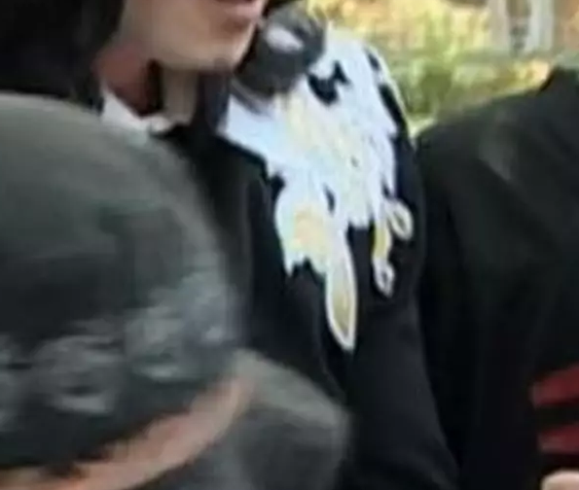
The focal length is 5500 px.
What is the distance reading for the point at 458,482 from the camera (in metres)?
4.27

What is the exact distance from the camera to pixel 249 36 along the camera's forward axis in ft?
12.2

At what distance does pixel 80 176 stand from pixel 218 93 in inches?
56.2

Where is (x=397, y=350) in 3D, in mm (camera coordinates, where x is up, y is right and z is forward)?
(-76, 78, 3964)

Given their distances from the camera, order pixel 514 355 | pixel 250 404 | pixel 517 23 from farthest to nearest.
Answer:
pixel 517 23, pixel 514 355, pixel 250 404

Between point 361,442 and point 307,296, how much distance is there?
0.16 meters

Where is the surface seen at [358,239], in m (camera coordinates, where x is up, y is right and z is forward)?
(0.00, 0.05, 3.91)

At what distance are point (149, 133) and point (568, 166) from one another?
100 cm

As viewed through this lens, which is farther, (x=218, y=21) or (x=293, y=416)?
(x=218, y=21)

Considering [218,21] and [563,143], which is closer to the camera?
[218,21]

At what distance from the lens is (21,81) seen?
356 centimetres

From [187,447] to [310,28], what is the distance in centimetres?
174

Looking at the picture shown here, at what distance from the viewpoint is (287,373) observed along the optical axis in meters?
2.83

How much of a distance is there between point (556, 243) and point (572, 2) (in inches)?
875

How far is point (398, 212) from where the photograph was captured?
4.06 m

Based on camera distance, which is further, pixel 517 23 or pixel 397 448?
pixel 517 23

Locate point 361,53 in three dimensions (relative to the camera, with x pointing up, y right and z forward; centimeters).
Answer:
(14, 5, 415)

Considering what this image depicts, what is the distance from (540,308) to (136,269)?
2080 millimetres

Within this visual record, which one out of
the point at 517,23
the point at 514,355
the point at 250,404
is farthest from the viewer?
the point at 517,23

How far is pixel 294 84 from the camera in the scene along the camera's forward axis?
13.0 feet

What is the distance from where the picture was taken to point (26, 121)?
2.38 meters

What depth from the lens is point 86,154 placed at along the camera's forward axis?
7.79 feet

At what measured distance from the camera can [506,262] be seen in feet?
14.6
